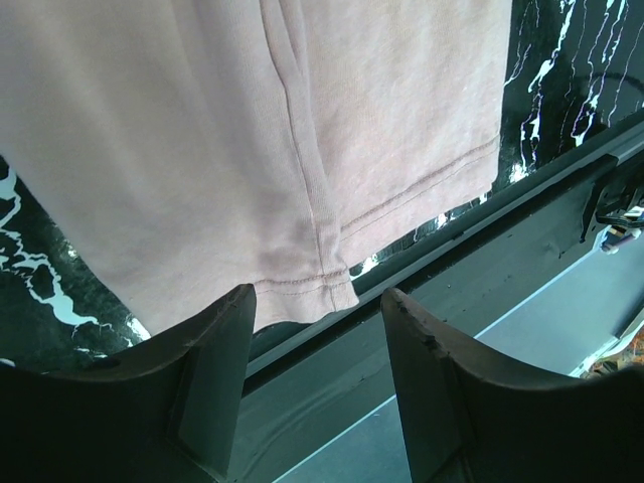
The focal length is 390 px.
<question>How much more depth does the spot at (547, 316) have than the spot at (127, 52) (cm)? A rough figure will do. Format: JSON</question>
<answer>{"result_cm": 35}</answer>
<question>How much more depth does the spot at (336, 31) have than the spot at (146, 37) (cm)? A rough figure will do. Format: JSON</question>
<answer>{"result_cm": 3}</answer>
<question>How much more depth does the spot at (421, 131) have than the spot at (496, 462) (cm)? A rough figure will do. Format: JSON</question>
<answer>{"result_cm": 14}</answer>
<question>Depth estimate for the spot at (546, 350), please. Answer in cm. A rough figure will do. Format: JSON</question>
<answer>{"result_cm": 55}</answer>
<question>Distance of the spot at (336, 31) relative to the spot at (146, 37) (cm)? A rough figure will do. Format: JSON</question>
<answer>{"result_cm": 7}</answer>
